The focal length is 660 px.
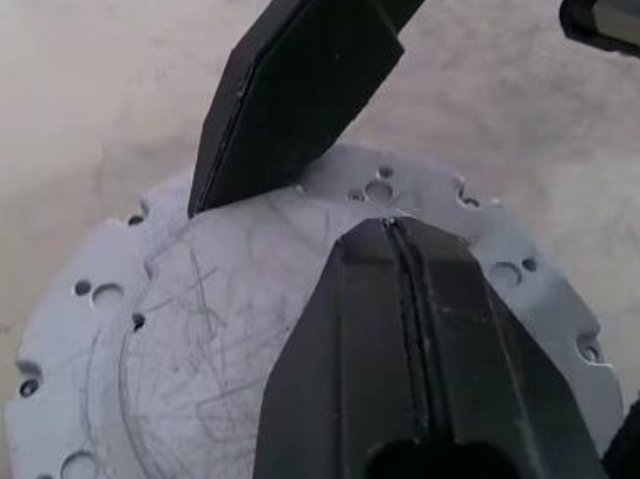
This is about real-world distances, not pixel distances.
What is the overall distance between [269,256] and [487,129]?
0.246ft

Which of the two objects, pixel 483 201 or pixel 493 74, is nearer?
pixel 483 201

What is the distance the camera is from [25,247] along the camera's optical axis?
140mm

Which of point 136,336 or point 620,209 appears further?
point 620,209

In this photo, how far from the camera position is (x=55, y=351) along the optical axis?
0.341ft

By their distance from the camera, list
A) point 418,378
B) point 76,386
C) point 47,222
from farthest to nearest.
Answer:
point 47,222
point 76,386
point 418,378

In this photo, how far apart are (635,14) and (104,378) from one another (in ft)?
0.33

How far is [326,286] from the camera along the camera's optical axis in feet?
0.26

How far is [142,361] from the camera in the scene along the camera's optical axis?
0.10 m

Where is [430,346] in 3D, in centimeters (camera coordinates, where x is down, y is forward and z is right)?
(1.0, 6.5, 1.1)

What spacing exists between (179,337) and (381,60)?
0.196ft

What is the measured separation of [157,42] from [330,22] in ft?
0.24

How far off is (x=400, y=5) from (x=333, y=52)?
0.01 metres

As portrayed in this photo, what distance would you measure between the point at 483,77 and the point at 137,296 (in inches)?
4.13

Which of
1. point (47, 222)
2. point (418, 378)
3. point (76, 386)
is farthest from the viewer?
point (47, 222)

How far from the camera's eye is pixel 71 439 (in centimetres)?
9.6

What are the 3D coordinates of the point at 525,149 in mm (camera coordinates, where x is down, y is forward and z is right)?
(-22, 156, 49)

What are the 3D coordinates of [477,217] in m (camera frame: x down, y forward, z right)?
(-0.004, 0.120, 0.028)

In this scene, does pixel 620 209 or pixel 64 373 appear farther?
pixel 620 209

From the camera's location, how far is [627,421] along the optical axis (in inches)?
2.86

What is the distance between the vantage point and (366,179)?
4.79 inches

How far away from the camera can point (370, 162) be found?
124 mm

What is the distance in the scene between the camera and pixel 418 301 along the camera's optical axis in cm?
7.0
